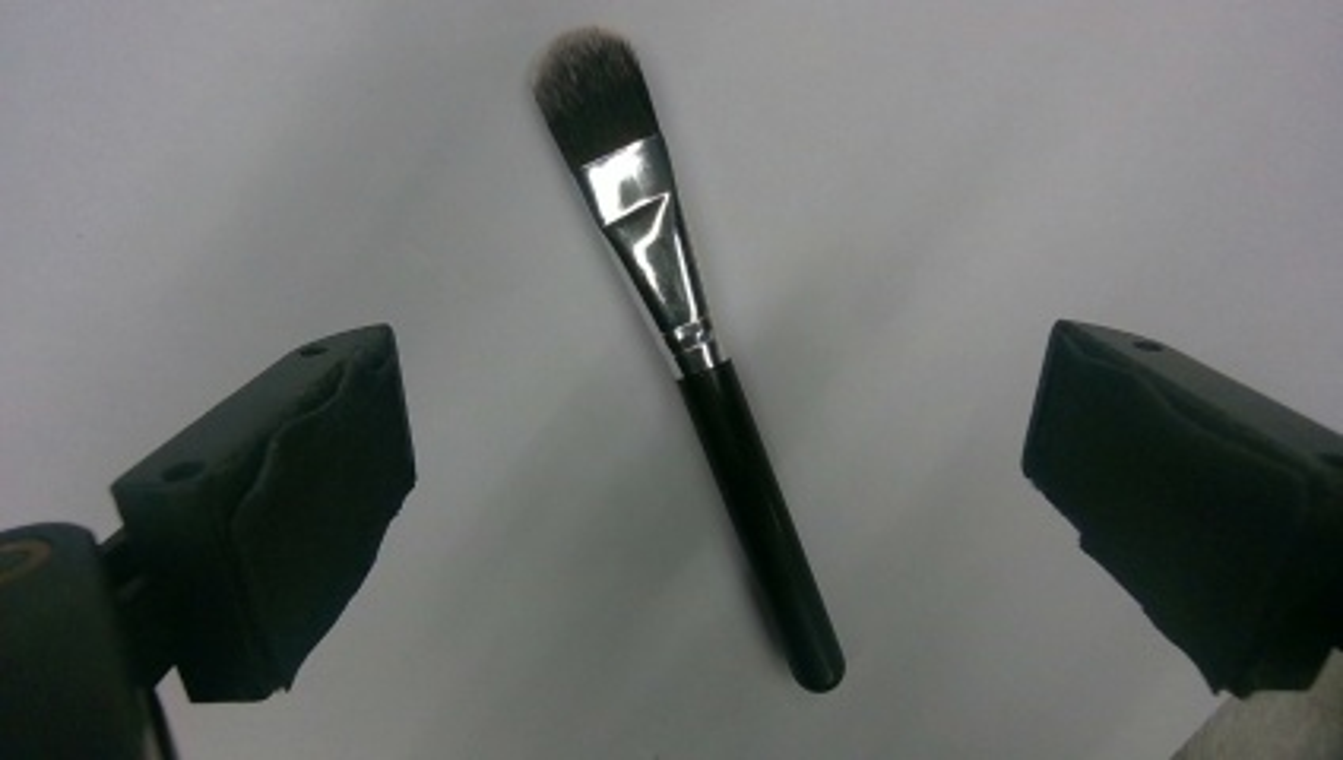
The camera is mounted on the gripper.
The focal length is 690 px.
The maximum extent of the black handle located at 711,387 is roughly 7.5 cm.
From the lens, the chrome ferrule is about 14.1 cm away.
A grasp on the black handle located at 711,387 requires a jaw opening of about 1.2 cm.
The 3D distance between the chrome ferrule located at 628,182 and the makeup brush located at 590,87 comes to 2.0 cm.
